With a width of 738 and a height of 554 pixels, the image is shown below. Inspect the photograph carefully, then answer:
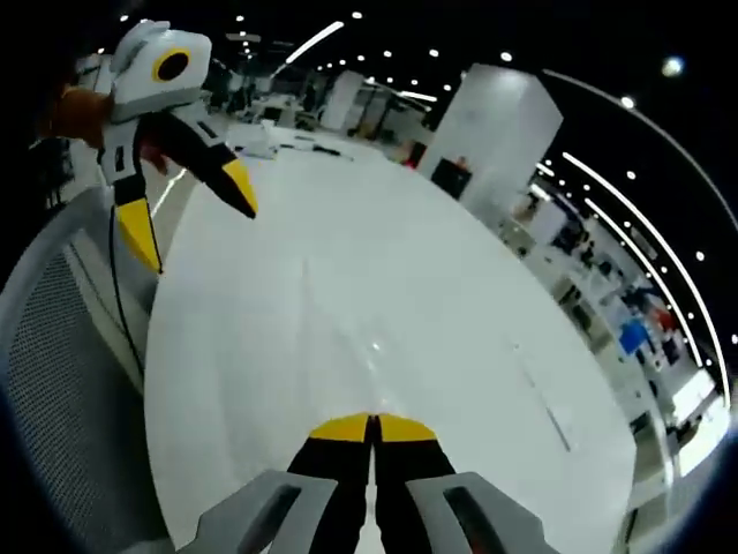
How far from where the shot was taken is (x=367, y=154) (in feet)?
4.260

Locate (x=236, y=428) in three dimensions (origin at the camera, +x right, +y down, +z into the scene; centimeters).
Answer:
(-12.0, 12.1, 17.2)

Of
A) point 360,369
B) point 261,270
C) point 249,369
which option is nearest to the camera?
point 249,369

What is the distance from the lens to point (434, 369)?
1.039ft

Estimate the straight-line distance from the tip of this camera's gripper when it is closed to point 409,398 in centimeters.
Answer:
16.2

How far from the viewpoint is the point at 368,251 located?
46.7 centimetres

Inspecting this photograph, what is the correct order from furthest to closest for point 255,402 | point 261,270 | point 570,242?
point 570,242
point 261,270
point 255,402

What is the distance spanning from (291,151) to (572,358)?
4.032 ft

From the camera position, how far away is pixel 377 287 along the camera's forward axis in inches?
15.58

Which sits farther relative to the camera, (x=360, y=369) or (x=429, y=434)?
(x=360, y=369)

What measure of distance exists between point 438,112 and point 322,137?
7.625 feet

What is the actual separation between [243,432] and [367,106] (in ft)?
19.346

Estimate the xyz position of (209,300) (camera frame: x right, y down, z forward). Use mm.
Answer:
(-195, 7, 251)

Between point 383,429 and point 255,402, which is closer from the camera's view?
point 383,429

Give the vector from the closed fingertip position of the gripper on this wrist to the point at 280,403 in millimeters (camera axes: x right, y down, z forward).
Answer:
(-98, 50, 81)

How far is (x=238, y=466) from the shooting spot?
0.483 feet

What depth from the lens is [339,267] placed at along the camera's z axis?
0.395 meters

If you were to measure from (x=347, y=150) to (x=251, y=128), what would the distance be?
1.803 ft

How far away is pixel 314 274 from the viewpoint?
360 millimetres

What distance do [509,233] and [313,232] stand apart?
2890 millimetres

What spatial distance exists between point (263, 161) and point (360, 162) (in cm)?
54.1

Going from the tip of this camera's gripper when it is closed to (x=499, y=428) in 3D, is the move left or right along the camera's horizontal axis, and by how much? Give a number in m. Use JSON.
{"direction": "right", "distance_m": 0.177}

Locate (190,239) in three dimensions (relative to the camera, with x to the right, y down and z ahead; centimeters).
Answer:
(-28.1, -8.7, 30.1)

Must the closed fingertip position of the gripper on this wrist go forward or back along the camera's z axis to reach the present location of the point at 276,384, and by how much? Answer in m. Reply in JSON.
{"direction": "forward", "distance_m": 0.092}

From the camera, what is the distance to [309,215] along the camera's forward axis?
48.1 centimetres

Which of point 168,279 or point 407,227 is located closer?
point 168,279

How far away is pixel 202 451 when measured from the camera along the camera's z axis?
5.51 inches
